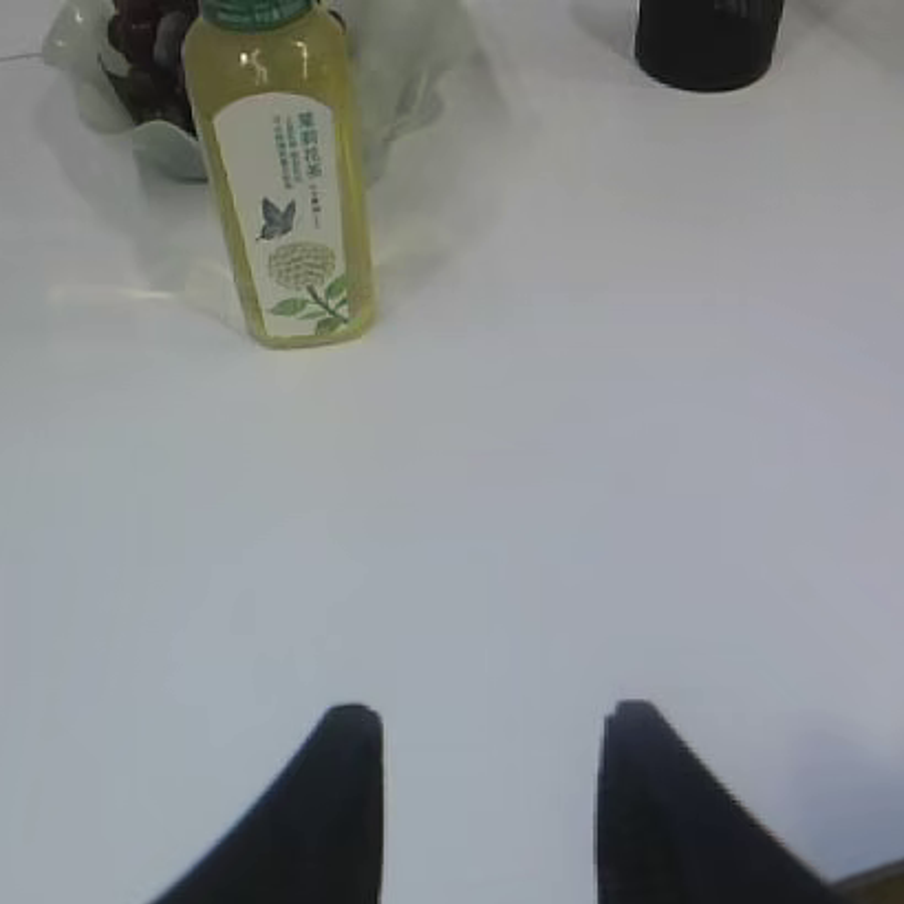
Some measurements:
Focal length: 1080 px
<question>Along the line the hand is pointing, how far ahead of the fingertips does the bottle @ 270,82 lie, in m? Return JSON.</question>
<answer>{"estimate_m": 0.319}</answer>
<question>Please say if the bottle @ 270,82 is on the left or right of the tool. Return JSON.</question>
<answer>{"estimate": "left"}</answer>
